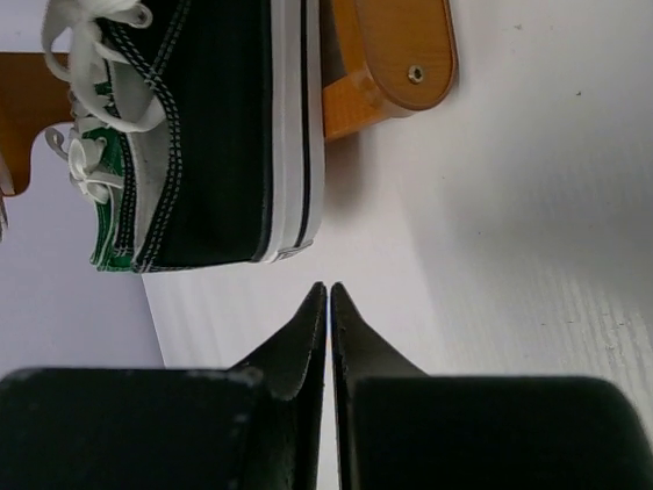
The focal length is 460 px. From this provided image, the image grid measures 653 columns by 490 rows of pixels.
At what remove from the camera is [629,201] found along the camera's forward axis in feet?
0.396

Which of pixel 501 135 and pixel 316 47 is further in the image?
pixel 316 47

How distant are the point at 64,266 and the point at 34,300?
75 mm

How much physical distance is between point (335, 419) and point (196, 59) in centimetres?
16.2

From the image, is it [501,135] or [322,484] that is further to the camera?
[501,135]

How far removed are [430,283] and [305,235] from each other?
58mm

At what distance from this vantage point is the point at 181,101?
0.583 ft

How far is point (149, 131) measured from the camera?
0.644ft

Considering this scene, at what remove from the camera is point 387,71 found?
0.140 meters

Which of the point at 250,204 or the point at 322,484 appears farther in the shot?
the point at 250,204

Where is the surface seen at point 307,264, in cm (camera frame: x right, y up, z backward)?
(-1.2, -1.2, -28.7)

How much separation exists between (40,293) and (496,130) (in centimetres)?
88.8

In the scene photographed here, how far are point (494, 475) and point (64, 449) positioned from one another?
0.029 meters

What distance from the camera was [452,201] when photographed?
17.4cm

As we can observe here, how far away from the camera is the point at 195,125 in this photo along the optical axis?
179mm

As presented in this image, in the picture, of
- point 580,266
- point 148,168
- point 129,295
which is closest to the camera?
point 580,266

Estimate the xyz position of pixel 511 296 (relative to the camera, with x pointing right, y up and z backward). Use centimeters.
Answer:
(6.6, -1.8, -16.0)

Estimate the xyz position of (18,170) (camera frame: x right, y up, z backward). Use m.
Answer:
(-0.322, 0.078, -0.476)

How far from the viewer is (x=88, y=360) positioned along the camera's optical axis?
84.4 centimetres

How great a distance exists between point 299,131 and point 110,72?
7.7cm

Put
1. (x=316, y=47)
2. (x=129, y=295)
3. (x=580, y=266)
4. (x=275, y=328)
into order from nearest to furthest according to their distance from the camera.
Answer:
(x=580, y=266), (x=316, y=47), (x=275, y=328), (x=129, y=295)

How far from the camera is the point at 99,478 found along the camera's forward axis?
1.18 inches

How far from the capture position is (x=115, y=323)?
87.3cm
